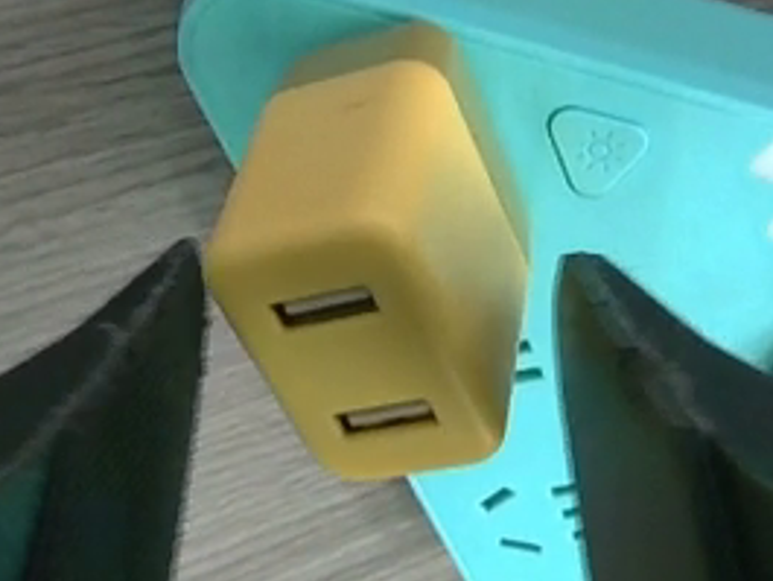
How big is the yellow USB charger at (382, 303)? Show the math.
Physical size ≈ 5.4 cm
Endpoints: (303, 63), (436, 465)
Size in pixels = √((436 − 303)² + (465 − 63)²) = 423 px
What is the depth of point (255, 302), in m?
0.13
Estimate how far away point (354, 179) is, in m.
0.13
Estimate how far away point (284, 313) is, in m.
0.13
